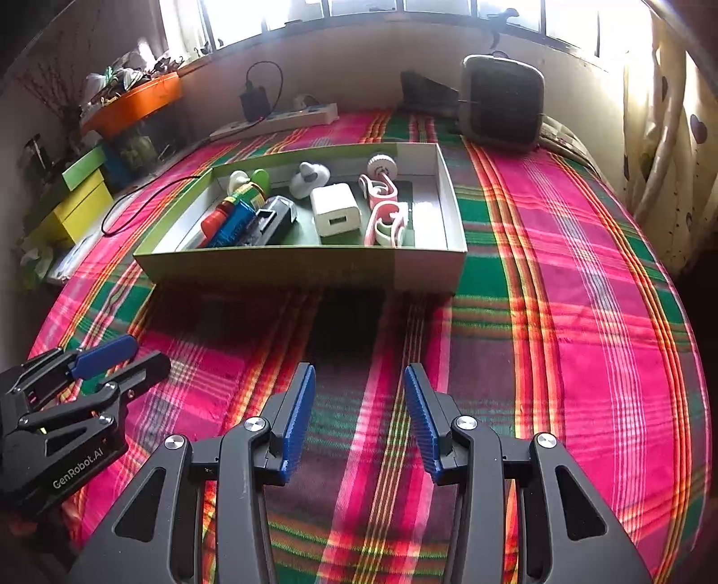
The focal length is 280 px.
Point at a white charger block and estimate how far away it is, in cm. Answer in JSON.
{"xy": [335, 210], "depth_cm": 18.5}
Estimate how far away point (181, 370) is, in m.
0.14
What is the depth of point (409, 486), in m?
0.10
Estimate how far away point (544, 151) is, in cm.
30.5
